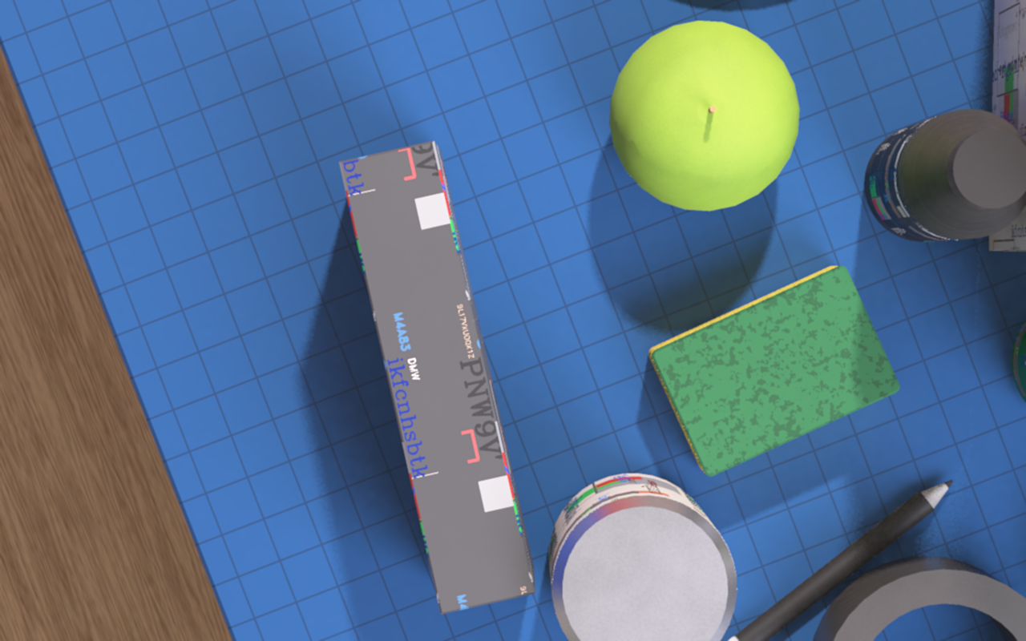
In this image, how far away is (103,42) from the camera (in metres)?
1.044

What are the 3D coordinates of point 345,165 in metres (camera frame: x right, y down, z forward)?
(-0.068, -0.063, 0.955)

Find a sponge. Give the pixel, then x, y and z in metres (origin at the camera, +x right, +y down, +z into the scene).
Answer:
[773, 369], at (0.113, 0.021, 1.016)

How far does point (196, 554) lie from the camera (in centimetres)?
182.6

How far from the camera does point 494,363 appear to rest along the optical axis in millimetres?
1047

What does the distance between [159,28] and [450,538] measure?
269 millimetres

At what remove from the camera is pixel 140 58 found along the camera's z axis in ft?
3.425

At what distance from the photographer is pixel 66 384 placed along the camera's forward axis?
5.983ft

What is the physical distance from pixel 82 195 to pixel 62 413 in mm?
805

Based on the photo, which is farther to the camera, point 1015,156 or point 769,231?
point 769,231

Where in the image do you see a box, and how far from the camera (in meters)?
[439, 376], 0.957 meters

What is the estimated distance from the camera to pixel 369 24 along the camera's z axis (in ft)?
3.423

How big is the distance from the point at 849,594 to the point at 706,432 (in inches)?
3.83

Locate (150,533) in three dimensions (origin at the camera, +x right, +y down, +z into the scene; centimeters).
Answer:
(-28.1, 16.5, 182.6)

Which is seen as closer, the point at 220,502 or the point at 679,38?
the point at 679,38

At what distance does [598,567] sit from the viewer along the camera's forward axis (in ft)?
3.078

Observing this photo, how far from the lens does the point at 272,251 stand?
1046mm

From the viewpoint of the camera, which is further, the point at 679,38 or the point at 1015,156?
the point at 679,38

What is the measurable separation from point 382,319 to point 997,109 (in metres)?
0.290
